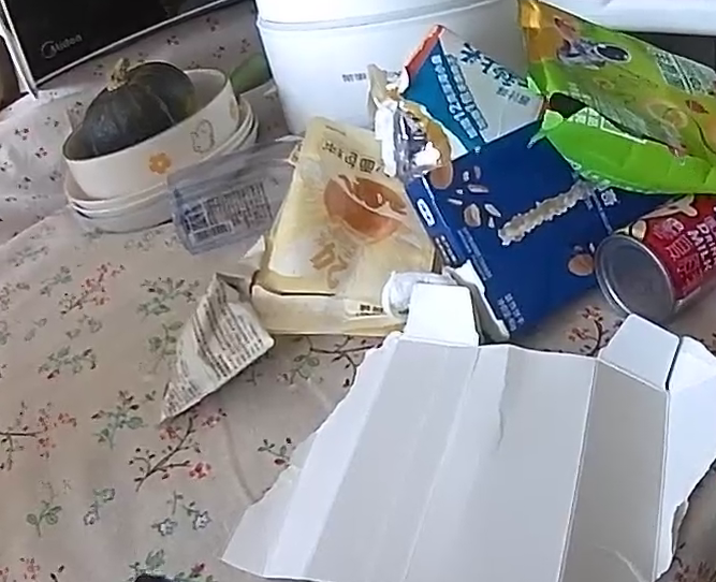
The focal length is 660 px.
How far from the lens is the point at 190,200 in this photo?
0.434 metres

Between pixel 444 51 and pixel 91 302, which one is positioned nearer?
pixel 444 51

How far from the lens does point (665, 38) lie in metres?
0.639

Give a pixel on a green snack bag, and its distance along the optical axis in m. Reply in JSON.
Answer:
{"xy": [652, 118], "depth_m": 0.313}

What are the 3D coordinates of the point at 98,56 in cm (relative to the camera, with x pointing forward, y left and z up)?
(59.6, 26.2, 23.8)

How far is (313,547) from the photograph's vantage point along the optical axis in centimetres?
24.0

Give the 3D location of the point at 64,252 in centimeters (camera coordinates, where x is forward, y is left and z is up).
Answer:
(53.1, 25.2, 4.0)

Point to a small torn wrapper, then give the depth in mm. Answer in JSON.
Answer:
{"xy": [217, 349], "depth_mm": 337}

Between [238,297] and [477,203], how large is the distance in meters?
0.134

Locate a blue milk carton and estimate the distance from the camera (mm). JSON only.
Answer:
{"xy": [512, 204], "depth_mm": 315}

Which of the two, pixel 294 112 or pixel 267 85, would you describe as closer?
pixel 294 112

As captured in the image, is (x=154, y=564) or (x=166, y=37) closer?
(x=154, y=564)

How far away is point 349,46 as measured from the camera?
0.456 metres

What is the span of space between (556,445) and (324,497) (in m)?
0.096

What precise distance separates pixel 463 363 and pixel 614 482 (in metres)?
0.087

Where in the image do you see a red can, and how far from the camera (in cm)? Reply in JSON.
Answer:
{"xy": [678, 258], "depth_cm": 28.5}

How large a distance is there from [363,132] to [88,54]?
336mm

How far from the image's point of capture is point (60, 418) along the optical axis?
1.197ft

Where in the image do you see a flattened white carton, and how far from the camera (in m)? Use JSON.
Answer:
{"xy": [491, 473], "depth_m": 0.244}

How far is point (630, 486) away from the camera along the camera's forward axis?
0.778 feet

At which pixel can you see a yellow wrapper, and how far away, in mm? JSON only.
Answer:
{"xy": [340, 226], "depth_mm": 370}

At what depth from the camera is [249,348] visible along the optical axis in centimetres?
33.3

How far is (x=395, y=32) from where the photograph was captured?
44.3 centimetres
